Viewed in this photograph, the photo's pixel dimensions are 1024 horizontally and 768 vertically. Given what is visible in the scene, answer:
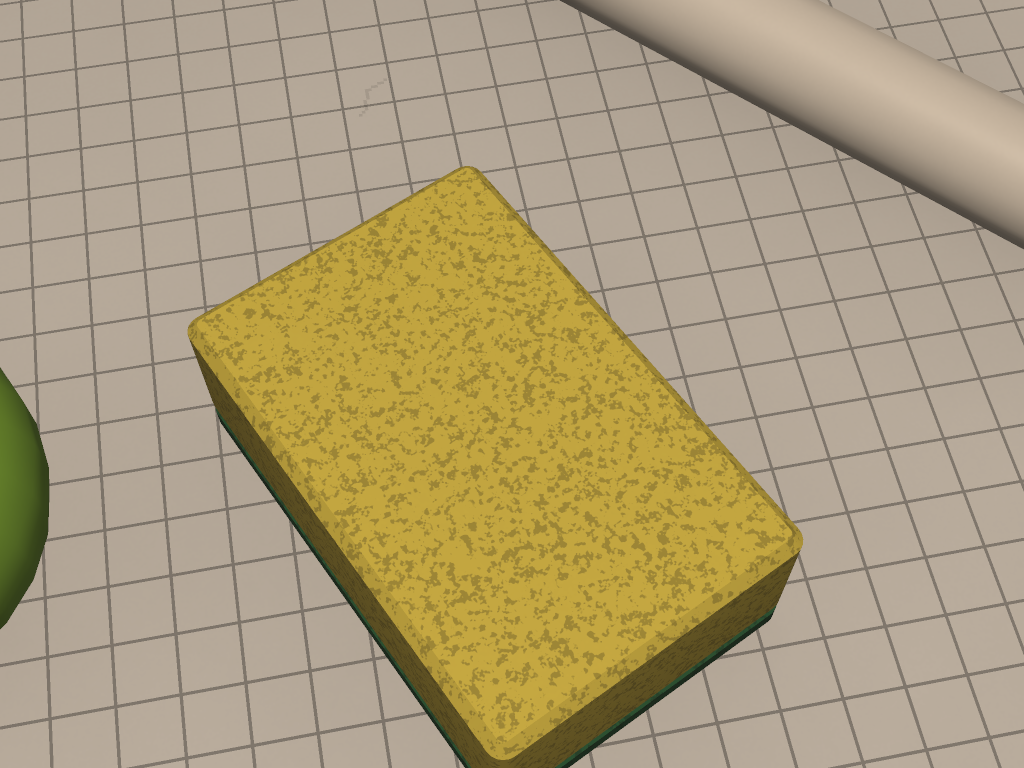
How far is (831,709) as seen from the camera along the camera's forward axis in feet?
0.83

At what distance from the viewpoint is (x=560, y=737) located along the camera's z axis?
227 millimetres

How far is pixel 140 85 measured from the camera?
1.055 ft

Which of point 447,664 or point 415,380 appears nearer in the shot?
point 447,664

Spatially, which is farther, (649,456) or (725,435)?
(725,435)

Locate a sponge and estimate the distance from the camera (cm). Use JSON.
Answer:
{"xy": [494, 475], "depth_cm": 23.8}

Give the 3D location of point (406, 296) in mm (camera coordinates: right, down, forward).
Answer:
(-18, -15, 254)

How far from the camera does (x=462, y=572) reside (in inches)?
9.04

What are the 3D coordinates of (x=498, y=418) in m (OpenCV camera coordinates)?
(-0.002, 0.006, 0.243)

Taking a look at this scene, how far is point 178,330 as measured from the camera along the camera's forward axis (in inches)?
11.46

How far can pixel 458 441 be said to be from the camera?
0.24 m

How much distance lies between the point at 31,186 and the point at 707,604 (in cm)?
17.1

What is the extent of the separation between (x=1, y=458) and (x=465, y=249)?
3.34 inches

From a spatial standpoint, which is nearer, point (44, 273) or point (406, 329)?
point (406, 329)

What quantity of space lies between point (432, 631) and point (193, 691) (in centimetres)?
5.5

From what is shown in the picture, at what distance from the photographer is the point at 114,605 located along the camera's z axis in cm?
26.3

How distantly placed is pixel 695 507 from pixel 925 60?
0.12 meters

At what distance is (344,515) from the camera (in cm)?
23.4
